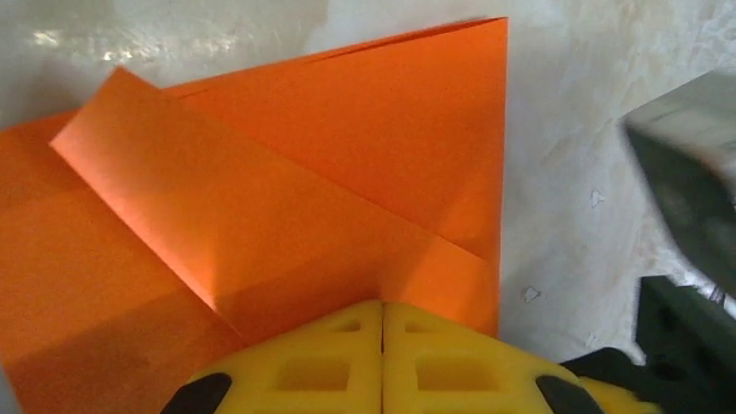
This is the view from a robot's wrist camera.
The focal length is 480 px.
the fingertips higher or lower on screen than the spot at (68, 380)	higher
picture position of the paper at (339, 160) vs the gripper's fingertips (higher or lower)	higher
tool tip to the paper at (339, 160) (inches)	1.4
